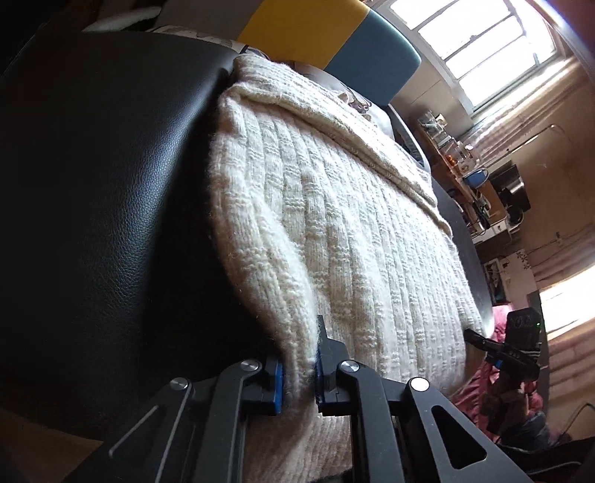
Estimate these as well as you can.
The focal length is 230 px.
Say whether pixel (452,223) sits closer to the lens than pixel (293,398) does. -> no
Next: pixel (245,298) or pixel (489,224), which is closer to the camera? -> pixel (245,298)
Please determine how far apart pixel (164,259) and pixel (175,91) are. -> roughly 7.5 inches
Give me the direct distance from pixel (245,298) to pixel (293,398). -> roughly 2.0 inches
